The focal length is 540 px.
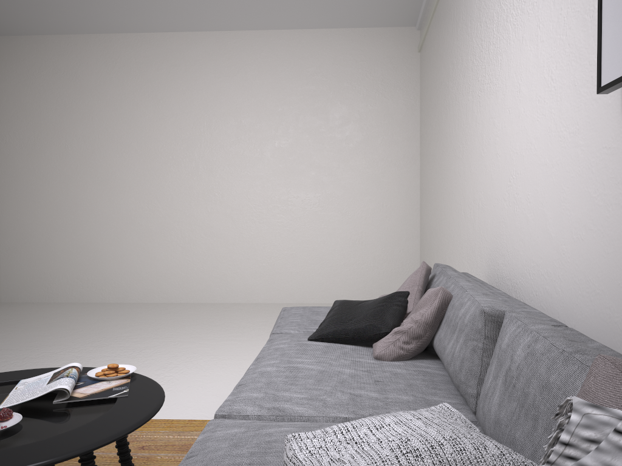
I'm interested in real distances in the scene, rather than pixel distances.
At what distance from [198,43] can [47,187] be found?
8.24 ft

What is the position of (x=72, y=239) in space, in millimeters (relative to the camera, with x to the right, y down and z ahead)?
(-3138, 77, 6496)

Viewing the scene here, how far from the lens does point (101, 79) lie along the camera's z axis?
21.0 feet

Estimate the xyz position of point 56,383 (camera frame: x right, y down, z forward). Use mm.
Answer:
(-896, 485, 1744)

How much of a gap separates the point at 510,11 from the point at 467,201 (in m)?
1.31

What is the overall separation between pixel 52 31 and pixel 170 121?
1.71 m

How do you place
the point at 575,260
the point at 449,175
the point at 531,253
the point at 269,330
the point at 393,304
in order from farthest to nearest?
the point at 269,330
the point at 449,175
the point at 393,304
the point at 531,253
the point at 575,260

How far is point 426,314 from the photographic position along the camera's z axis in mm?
2139

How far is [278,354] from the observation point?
223cm

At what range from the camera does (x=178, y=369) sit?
3645 mm

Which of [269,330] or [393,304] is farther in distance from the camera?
[269,330]

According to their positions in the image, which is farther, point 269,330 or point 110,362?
point 269,330

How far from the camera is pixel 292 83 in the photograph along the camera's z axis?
20.7 ft

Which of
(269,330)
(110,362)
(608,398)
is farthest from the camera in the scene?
(269,330)

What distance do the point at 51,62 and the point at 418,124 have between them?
4.43m

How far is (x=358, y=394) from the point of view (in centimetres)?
175

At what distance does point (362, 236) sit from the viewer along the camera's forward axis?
6.32 meters

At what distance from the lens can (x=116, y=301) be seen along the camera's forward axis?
6495 mm

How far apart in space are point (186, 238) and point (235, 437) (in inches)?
207

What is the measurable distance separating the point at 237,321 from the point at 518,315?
4132 millimetres

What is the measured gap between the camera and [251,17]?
589 cm

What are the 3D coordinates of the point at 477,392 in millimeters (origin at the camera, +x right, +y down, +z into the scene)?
(429, 471, 1590)

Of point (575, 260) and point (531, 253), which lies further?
point (531, 253)
